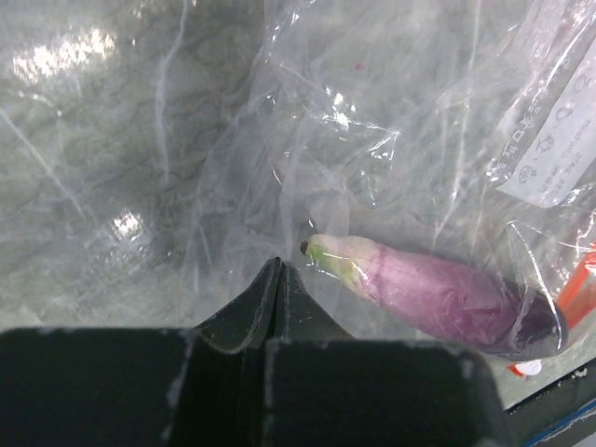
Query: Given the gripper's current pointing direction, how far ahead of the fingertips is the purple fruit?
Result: That'd be 0.3 inches.
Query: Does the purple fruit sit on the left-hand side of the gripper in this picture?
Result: no
